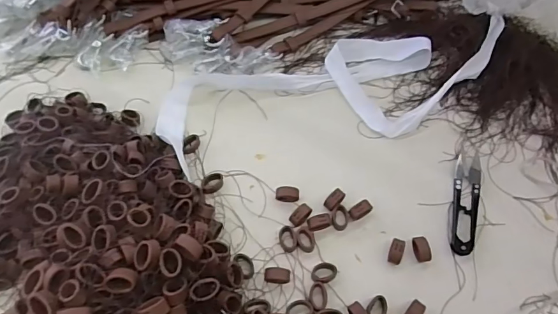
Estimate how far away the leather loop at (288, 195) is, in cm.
37.5
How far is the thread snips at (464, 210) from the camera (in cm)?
37.4
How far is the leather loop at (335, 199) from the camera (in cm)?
37.1
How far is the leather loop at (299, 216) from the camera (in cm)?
36.2
